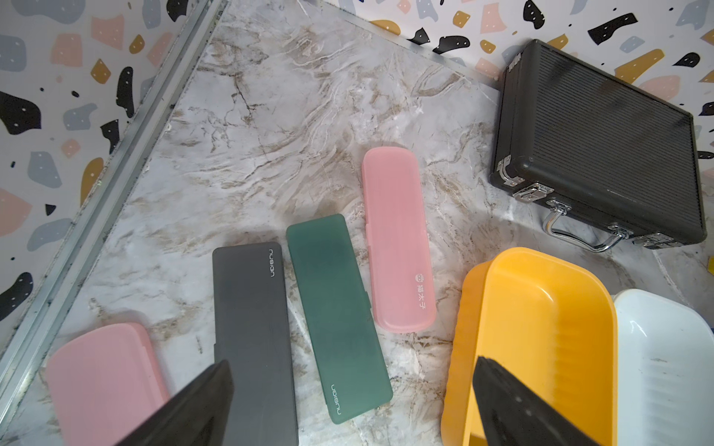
Moving the yellow tub at 541,324 away from the photo's centre by pushing: which side is the pusher on, right or left?
=> left
The black case at 591,140 lands on which side, right or left, if the image is flipped side-to-side?
=> left
Pushed sideways the long way to the frame's border, which border does the yellow tub at 541,324 hit, right or left?
=> left
